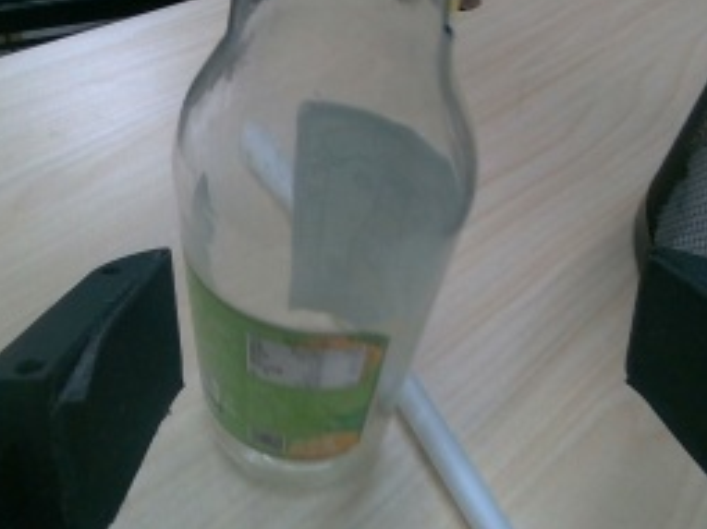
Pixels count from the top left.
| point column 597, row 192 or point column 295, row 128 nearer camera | point column 295, row 128 |
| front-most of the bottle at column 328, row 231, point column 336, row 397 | the bottle at column 328, row 231 |
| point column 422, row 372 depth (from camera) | 22.9 cm |
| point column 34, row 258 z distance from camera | 24.0 cm |
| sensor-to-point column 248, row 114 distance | 10.8 cm |
